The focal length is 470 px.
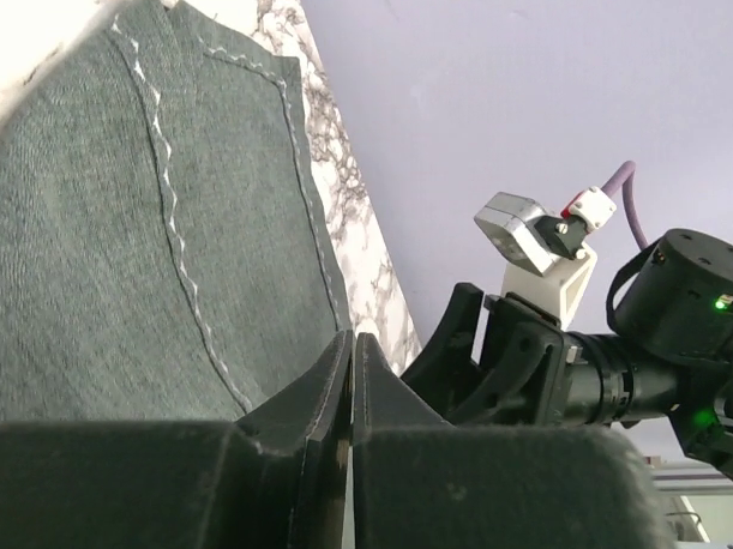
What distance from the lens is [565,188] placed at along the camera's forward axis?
21.57 inches

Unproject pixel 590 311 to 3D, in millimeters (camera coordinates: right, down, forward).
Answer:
(305, 50, 629)

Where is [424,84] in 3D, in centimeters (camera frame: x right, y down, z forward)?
(6.3, -20.8, 51.4)

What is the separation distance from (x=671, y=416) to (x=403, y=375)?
170 mm

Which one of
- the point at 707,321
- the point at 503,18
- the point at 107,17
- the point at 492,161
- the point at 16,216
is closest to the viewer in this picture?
the point at 16,216

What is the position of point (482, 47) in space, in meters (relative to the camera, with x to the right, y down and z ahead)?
(0.121, -0.236, 0.486)

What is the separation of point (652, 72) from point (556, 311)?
367 mm

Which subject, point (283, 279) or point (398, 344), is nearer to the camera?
point (283, 279)

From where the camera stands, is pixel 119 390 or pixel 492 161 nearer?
pixel 119 390

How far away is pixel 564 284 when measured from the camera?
0.804ft

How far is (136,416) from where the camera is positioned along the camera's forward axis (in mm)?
192

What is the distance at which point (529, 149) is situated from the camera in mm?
532

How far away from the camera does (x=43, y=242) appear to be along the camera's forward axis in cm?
15.5

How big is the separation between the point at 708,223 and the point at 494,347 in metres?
0.430

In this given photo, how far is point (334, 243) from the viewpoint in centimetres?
43.6

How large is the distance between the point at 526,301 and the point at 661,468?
65.6 centimetres

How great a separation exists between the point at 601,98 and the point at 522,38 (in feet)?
0.349

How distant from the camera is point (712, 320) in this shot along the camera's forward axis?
0.792 ft

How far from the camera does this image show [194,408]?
0.214m

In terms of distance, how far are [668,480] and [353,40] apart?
78.2cm

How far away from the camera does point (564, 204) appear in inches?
21.94

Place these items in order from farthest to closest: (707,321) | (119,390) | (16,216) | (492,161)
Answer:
(492,161) > (707,321) > (119,390) > (16,216)

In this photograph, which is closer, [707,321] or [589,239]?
[707,321]
